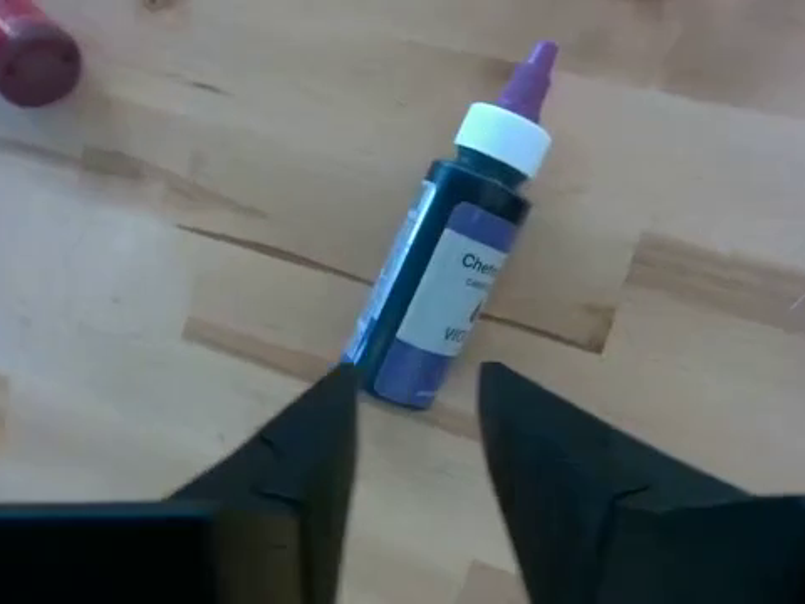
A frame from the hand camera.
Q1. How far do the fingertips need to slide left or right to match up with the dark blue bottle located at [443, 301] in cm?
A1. right 1.0 cm

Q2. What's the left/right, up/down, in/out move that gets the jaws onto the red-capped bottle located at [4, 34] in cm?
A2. left 14.8 cm; up 7.6 cm; forward 12.5 cm

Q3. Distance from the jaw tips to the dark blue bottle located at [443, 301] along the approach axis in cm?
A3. about 6.0 cm

